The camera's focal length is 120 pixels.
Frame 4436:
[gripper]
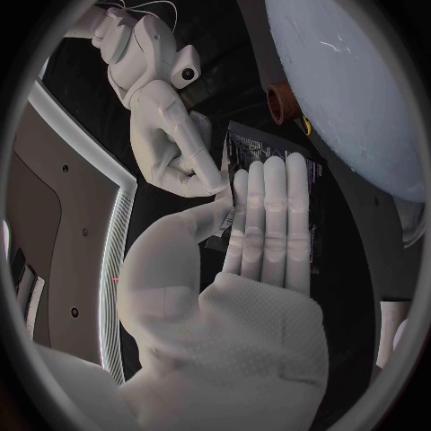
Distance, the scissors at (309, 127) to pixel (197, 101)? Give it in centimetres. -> Around 96.9 cm, point to point.
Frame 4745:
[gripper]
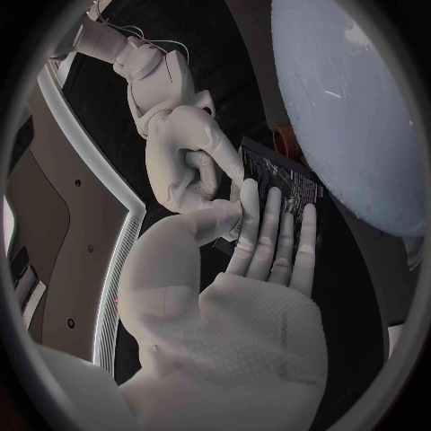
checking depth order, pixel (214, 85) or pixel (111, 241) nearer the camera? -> Looks like pixel (214, 85).
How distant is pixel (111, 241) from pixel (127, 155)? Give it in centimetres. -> That's roughly 78.3 cm.
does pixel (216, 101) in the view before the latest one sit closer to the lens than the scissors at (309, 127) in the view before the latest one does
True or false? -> False
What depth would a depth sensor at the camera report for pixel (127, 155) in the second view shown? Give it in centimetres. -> Close to 109.9 cm.
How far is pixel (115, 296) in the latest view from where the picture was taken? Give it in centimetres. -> Estimated at 87.2 cm.
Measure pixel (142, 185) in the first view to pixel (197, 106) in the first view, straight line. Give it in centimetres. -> It comes to 100.7 cm.
